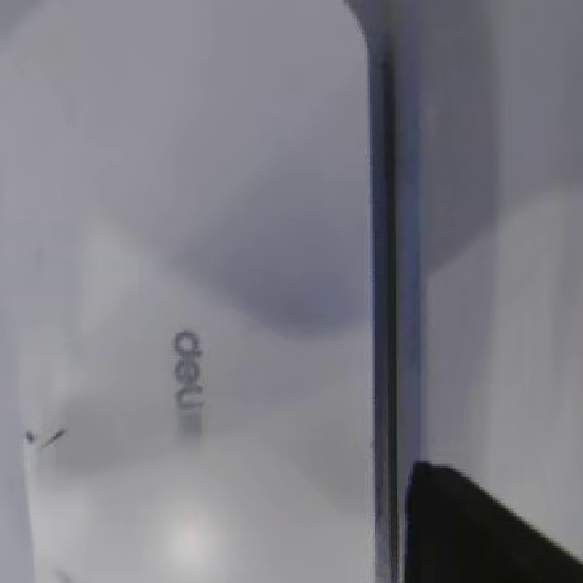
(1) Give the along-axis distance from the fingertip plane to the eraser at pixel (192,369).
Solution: 0.022 m
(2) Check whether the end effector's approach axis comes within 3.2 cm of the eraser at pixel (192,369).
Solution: yes
